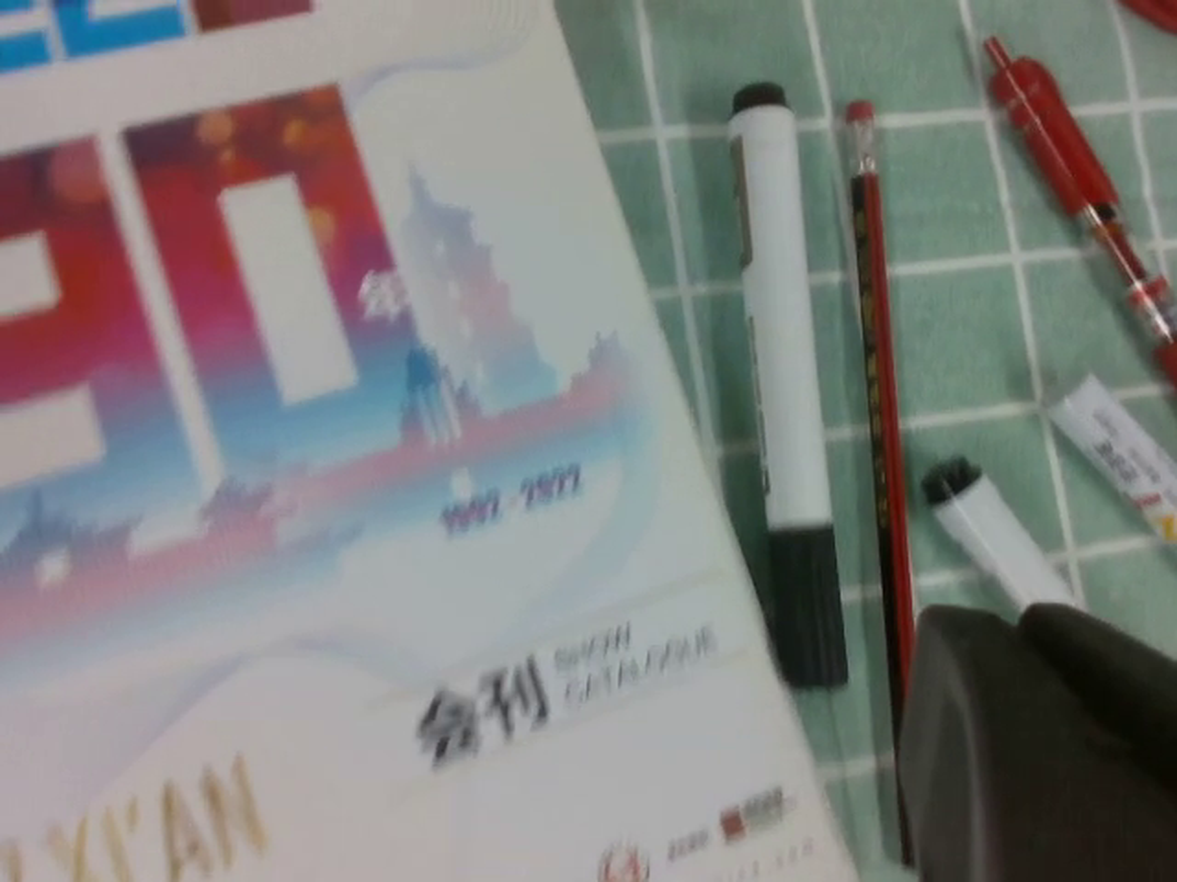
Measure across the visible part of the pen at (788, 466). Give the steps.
Physical size ≈ 14.4 cm
Opposite edges: (752, 85), (809, 685)
Size in pixels = sqrt((809 - 752)^2 + (685 - 85)^2) = 603 px
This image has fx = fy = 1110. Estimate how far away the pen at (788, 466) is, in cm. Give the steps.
Distance = focal length * physical size / size in pixels = 1110 * 14.4 / 603 = 26.5 cm
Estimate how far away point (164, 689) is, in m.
0.21
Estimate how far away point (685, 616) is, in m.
0.24
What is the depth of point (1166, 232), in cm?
30.5
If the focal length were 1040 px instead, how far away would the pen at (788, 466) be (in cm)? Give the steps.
Distance = focal length * physical size / size in pixels = 1040 * 14.4 / 603 = 24.8 cm
